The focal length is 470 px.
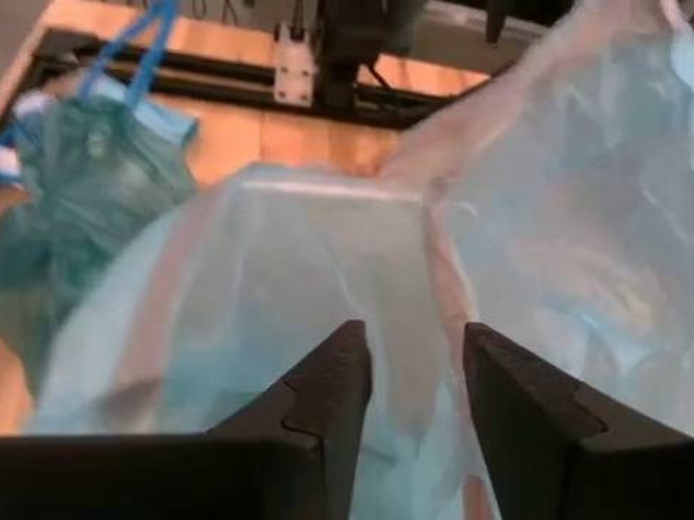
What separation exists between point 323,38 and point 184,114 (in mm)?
196

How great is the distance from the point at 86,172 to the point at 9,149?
22.7 cm

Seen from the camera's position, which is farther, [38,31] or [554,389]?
[38,31]

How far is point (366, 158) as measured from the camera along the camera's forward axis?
653 mm

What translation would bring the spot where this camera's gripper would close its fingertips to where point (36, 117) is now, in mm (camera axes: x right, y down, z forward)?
(-228, -117, 225)

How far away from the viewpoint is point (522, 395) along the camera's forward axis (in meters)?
0.073

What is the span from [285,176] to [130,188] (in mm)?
174

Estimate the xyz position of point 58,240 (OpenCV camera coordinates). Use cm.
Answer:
(-20.4, -1.4, 34.5)

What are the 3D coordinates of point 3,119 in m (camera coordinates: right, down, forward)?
(-0.388, -0.160, 0.557)

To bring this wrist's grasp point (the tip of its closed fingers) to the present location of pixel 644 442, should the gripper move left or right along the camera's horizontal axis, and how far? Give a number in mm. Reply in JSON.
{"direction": "right", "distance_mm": 18}

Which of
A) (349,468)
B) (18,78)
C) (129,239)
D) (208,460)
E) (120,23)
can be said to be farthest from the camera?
(120,23)

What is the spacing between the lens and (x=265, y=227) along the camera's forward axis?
0.208 metres

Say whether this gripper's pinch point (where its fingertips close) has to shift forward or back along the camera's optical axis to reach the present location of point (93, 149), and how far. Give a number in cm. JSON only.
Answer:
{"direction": "forward", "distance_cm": 22.7}

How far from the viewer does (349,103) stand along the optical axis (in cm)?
66.2

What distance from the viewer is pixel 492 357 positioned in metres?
0.086

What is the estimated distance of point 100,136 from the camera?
342mm

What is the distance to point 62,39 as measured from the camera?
0.644 metres

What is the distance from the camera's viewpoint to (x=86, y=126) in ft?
1.100

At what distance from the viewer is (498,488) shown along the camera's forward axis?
0.284 ft

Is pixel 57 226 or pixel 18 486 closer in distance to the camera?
pixel 18 486

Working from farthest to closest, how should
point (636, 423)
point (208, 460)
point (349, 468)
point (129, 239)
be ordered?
point (129, 239), point (349, 468), point (636, 423), point (208, 460)

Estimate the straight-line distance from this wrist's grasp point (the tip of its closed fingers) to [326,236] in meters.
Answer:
0.110

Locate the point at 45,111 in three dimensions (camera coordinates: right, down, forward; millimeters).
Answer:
(-201, -99, 327)

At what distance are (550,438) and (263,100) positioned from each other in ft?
2.155

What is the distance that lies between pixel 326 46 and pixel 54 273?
398 millimetres

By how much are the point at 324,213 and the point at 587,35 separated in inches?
5.13

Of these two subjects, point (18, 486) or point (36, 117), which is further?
point (36, 117)
